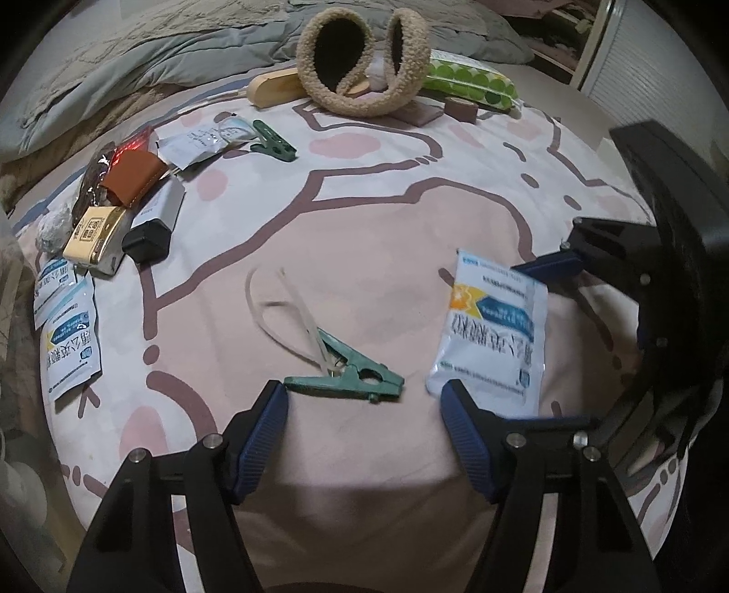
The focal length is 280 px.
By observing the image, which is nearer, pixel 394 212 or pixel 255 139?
pixel 394 212

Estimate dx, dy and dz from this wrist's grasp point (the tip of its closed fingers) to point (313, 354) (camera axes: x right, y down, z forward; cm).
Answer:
(-2.3, -1.4, 0.5)

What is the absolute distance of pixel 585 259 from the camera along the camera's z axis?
0.128 m

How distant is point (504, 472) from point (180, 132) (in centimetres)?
39.1

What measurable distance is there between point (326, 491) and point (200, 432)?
6.8 centimetres

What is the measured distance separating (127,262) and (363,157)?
21.6 cm

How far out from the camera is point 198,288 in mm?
151

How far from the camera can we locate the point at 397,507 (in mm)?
103

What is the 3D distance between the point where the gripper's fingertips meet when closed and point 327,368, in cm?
1.8

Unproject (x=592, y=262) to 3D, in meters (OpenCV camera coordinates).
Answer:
(0.139, -0.030, 0.124)

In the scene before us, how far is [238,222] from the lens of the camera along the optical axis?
176 mm

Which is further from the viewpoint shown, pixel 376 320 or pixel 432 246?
pixel 432 246

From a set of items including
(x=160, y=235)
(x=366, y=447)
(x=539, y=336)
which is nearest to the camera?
(x=366, y=447)

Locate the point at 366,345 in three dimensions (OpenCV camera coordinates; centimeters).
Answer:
(0.2, 1.6, 14.0)

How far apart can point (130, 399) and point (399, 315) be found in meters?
0.165

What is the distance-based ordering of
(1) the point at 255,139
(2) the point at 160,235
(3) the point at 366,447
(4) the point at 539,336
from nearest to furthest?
(3) the point at 366,447
(4) the point at 539,336
(2) the point at 160,235
(1) the point at 255,139

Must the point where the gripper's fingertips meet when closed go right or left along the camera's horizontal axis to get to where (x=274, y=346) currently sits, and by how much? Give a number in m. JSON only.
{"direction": "left", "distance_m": 0.044}

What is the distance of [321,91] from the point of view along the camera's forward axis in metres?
0.238

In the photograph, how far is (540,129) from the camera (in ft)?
0.939

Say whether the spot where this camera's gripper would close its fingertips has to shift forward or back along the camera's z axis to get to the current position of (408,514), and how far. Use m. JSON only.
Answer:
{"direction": "back", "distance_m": 0.029}

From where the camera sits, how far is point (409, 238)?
0.174 meters

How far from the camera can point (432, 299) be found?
15.4 centimetres

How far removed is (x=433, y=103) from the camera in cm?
29.2

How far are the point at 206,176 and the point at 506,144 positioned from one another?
326 mm

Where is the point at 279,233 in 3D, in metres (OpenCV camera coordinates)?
(-0.053, -0.051, 0.172)

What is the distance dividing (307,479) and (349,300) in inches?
3.69

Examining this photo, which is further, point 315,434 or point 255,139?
point 255,139
